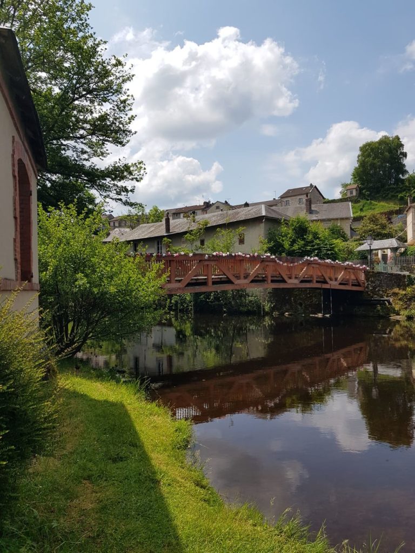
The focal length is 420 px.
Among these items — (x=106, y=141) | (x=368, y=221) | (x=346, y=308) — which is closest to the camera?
(x=106, y=141)

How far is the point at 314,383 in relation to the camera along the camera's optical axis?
40.8 feet

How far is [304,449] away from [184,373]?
668 centimetres

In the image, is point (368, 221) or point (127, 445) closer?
point (127, 445)

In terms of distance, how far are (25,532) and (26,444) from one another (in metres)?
0.82

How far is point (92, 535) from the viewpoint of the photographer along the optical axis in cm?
381

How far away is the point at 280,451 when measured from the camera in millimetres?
7570

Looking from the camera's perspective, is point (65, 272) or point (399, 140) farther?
point (399, 140)

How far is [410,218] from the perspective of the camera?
149 ft

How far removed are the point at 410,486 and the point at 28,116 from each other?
8.68m

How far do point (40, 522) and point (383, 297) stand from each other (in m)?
28.0

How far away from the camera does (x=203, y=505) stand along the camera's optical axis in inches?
197

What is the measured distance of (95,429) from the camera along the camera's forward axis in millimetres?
6414

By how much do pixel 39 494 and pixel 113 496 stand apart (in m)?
0.80

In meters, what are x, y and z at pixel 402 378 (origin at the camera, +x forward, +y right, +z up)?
(12.48, 5.81, -3.04)

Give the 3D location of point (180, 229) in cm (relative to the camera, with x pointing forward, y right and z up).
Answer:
(3888, -254, 434)

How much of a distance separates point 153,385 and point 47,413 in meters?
8.83

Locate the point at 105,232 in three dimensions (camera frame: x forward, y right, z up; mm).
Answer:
(12227, -2976, 1287)

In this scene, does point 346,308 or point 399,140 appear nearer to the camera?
point 346,308

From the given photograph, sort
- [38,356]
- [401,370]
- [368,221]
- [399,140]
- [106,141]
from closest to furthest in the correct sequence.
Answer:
[38,356] → [401,370] → [106,141] → [368,221] → [399,140]

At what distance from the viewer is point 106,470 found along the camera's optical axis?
5.22 m

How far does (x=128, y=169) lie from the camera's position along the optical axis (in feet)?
58.4

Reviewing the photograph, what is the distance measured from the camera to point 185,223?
39844 millimetres
